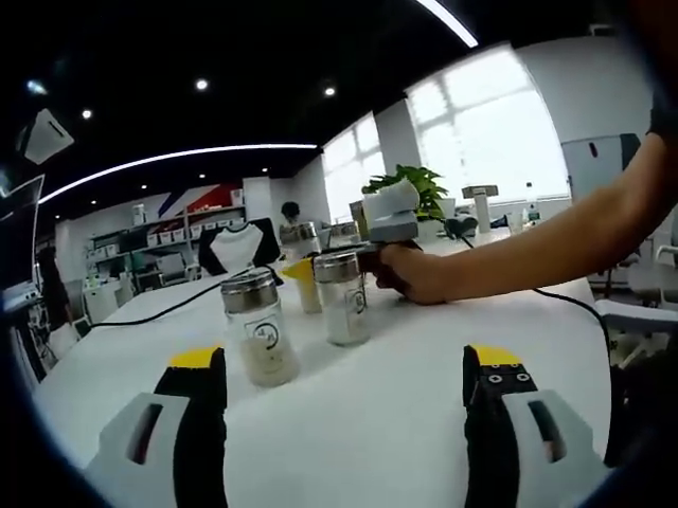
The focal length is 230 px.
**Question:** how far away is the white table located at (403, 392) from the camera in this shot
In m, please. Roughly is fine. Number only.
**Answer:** 0.13

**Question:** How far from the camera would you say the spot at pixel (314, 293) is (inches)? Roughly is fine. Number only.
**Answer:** 12

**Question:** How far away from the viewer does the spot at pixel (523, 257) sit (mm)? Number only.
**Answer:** 181

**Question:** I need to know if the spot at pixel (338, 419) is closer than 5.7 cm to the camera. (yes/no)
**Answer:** No

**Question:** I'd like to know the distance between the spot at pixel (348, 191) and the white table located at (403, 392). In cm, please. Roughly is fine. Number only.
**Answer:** 397

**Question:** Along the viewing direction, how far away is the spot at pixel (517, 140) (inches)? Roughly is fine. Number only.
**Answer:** 60

